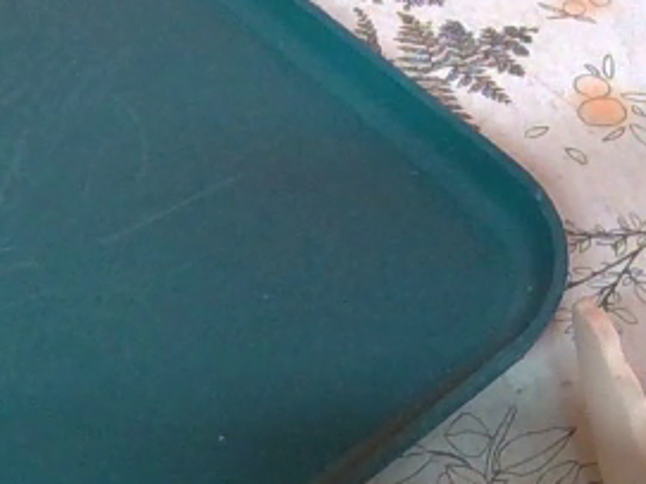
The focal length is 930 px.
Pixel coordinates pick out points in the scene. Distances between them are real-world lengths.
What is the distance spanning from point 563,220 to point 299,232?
0.06 meters

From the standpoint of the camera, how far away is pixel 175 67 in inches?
9.98

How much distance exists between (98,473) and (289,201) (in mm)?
78

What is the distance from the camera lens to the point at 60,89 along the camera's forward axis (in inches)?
9.81

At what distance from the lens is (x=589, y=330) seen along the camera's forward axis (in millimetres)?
184

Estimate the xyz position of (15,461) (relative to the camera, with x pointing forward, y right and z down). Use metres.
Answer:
(0.182, -0.061, 0.043)

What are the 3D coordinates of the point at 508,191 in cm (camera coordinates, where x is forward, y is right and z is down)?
(21.7, 4.3, -1.2)

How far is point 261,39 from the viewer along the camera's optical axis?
0.26 metres

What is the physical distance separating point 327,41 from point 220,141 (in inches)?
1.64

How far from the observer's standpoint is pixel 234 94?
0.25m

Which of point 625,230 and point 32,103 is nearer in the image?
point 625,230

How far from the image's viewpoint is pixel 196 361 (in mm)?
197

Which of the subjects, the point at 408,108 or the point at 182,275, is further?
the point at 408,108

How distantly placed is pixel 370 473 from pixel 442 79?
11.8 cm

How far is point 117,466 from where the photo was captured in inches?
7.16

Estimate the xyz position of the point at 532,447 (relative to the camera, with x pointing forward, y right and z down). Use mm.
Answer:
(185, 42, 41)

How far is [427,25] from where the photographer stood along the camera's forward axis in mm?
268

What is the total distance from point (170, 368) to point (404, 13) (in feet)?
0.44

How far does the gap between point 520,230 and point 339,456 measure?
70 millimetres

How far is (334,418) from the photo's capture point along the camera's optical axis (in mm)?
188
